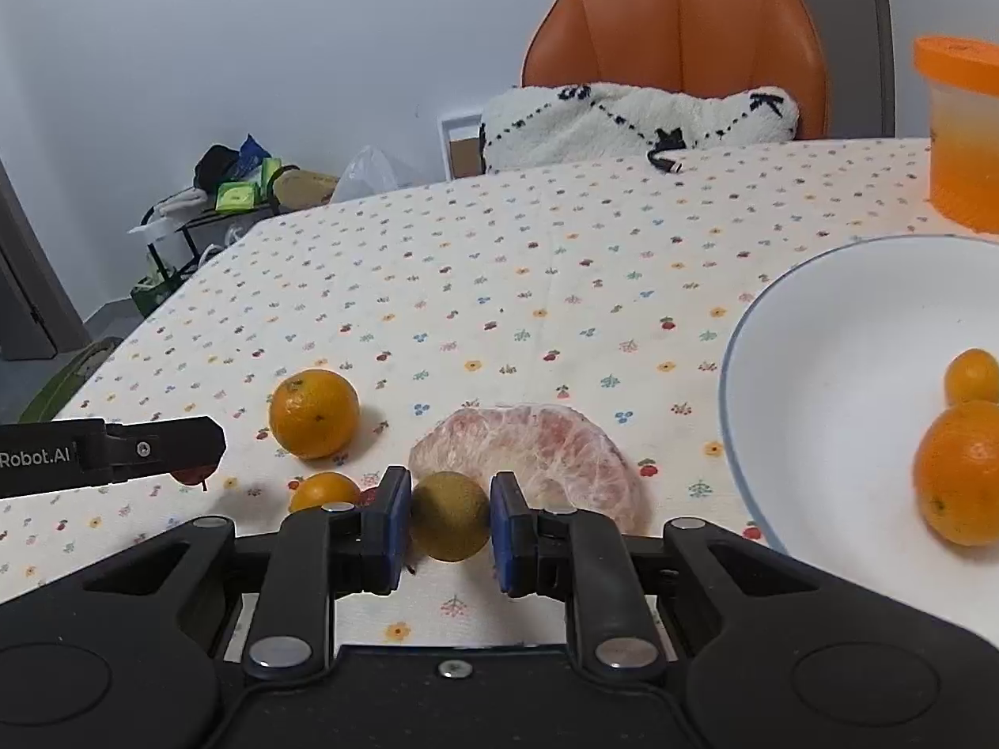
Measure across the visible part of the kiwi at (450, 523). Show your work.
Real size ≈ 2.1 cm
Edges: (450, 471), (450, 562)
Size in pixels = 562 − 471 = 91 px
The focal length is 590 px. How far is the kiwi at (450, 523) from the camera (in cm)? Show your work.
Depth = focal length × real size / size in pixels = 590 × 2.1 / 91 = 13.6 cm
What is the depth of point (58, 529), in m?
0.25
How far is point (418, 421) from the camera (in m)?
0.25
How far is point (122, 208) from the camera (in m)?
2.12
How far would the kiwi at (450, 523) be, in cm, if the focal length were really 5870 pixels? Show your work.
Depth = focal length × real size / size in pixels = 5870 × 2.1 / 91 = 135.5 cm
